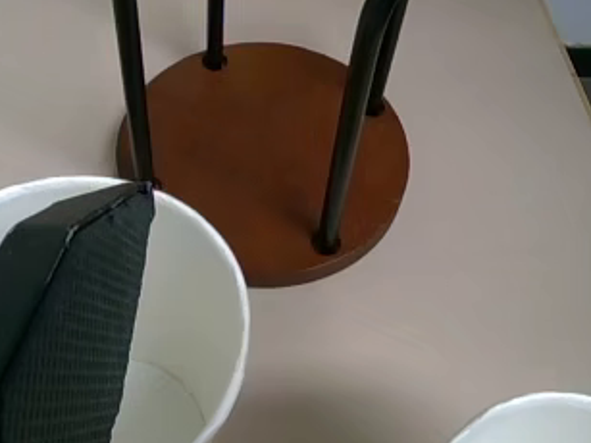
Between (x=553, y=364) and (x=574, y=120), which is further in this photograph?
(x=574, y=120)

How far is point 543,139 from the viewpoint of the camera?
0.981ft

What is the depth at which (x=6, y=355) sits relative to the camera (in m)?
0.063

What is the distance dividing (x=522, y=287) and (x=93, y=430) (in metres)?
0.206

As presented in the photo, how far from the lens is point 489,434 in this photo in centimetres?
15.8

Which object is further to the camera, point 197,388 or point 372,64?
point 197,388

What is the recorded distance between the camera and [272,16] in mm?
321

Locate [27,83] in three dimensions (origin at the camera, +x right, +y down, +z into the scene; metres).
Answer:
(-0.103, -0.054, 0.289)

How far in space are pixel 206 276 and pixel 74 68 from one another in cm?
15.3

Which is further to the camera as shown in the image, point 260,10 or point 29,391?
point 260,10

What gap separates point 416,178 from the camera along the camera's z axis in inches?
11.12

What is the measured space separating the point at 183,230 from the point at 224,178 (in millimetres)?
94

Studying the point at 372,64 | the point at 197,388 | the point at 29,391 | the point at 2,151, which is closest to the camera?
the point at 29,391

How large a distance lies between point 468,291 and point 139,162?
4.68 inches

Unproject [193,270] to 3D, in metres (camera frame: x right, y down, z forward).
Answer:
(-0.024, 0.011, 0.182)

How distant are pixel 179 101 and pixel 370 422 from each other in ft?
0.440

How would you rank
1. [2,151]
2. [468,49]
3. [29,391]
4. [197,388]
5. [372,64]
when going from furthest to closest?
[468,49], [2,151], [197,388], [372,64], [29,391]

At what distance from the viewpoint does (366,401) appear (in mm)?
238

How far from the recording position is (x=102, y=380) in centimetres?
8.6

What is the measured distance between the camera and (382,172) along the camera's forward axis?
0.903 ft

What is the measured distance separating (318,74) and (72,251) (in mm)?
231

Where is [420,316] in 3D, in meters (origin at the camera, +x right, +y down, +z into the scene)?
(0.042, 0.031, 0.254)

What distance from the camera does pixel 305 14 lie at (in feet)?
1.062
